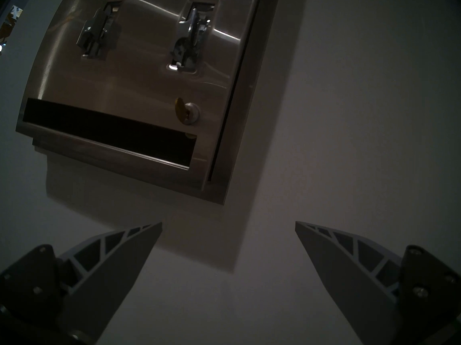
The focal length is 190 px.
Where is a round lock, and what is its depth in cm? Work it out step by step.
Location: (190, 113)
Edges: (174, 108), (199, 118)
Size in the image = sqrt((199 - 174)^2 + (118 - 108)^2) = 27 px
Physical size: about 2.7 cm
Depth = focal length * physical size / size in the image = 190 * 2.7 / 27 = 19.0 cm
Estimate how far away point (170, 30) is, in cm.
20.6
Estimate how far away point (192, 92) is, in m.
0.203
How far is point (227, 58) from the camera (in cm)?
19.5
